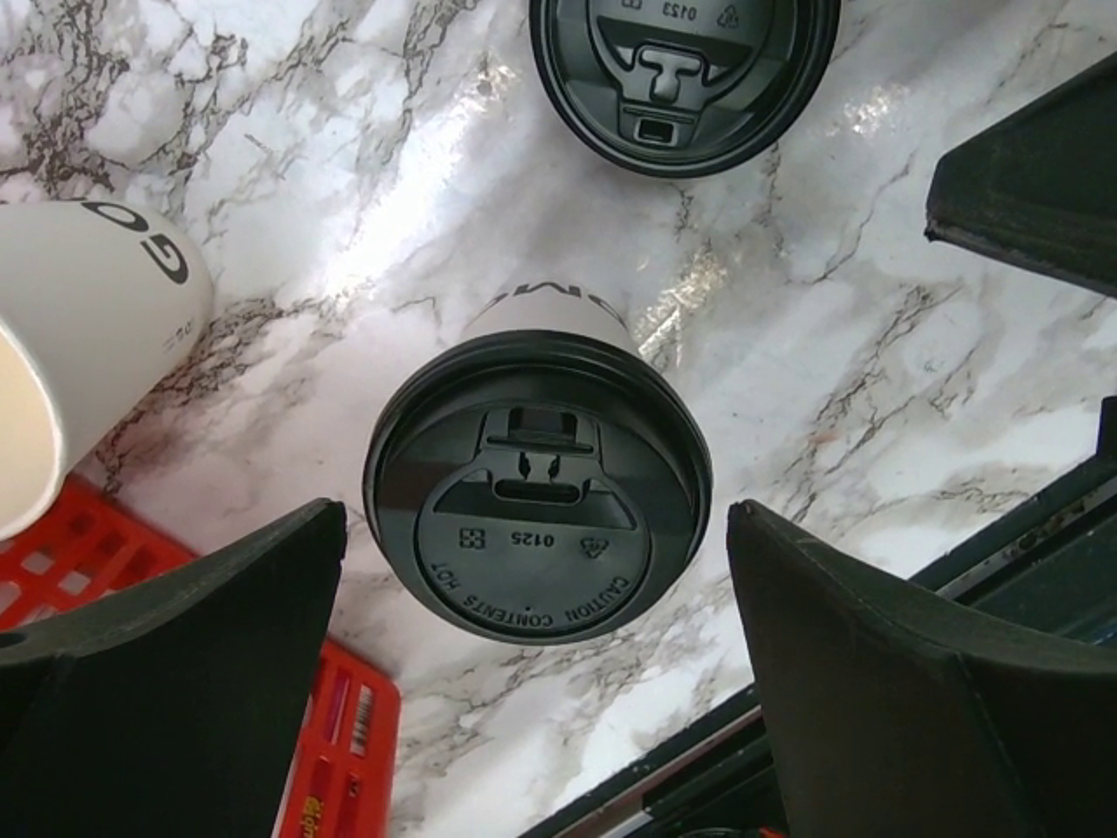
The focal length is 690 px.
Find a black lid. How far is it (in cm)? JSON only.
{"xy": [672, 88], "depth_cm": 22.2}
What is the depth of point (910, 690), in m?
0.072
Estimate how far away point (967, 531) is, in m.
0.312
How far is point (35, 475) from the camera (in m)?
0.179
